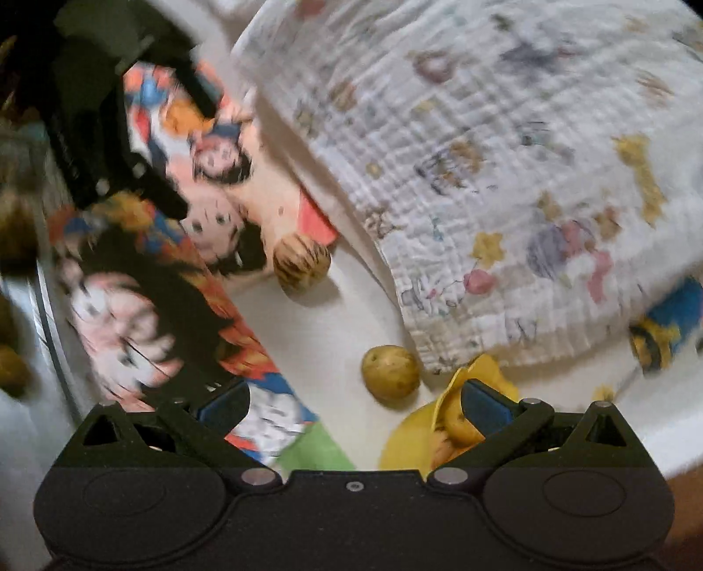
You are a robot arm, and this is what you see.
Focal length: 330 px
(1) What does the plain yellow fruit near 389,367 measure across? A rough figure will do.
Solution: About 51 millimeters.
(2) Of the two, the printed cloth near 516,151 and the plain yellow fruit near 389,367, which is closest to the camera?
Solution: The printed cloth.
